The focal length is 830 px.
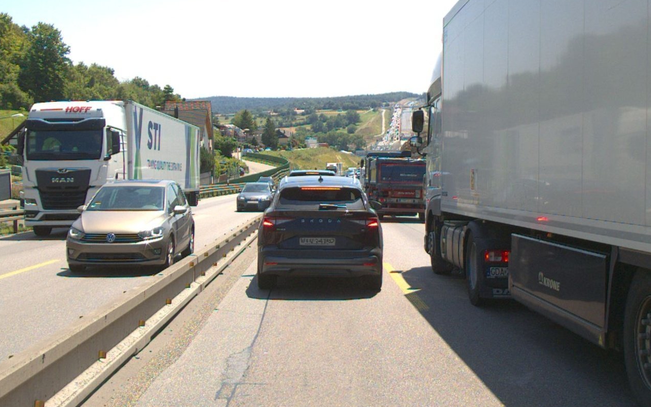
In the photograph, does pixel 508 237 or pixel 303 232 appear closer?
pixel 508 237

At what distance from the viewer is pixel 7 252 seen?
743 inches

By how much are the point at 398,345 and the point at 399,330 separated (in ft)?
2.59

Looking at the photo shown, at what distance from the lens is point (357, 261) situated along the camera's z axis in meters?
11.1

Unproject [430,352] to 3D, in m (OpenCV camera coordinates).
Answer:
(0.98, 1.32, 7.72)

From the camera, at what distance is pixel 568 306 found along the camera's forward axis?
7067mm

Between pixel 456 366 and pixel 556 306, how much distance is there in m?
1.10

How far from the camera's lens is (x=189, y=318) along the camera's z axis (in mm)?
9662

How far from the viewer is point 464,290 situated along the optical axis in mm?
12207

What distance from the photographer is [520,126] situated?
8.40 metres

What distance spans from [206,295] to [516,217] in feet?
15.3

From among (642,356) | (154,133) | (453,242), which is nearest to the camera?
(642,356)

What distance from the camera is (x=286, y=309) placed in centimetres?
1015

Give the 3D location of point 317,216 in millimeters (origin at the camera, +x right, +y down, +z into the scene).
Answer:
(-112, 161, 11110)

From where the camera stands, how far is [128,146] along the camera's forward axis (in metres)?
26.2

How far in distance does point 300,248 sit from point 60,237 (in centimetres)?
1453

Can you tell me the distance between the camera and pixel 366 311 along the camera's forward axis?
33.0ft

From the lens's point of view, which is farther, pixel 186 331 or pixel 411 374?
pixel 186 331

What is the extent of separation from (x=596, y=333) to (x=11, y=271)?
1123 cm

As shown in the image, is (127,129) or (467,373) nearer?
(467,373)

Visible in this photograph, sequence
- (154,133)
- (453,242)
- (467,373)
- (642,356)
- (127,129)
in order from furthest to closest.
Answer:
(154,133), (127,129), (453,242), (467,373), (642,356)

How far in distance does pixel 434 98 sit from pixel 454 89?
10.1ft

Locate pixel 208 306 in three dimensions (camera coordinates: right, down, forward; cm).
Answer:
(-144, 122, 1030)
